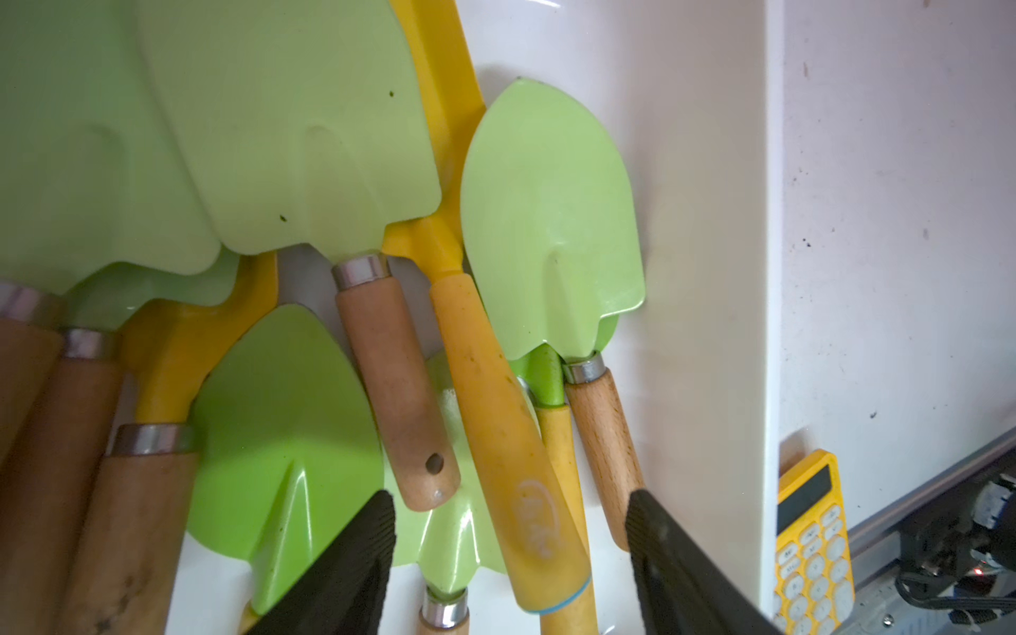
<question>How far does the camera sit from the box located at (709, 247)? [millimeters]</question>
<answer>Approximately 128 millimeters</answer>
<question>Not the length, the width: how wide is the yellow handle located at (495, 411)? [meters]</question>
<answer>Approximately 0.022 meters</answer>
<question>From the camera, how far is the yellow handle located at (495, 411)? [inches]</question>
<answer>Approximately 4.4 inches</answer>
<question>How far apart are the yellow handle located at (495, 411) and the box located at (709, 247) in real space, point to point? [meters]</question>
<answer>Approximately 0.093 meters</answer>
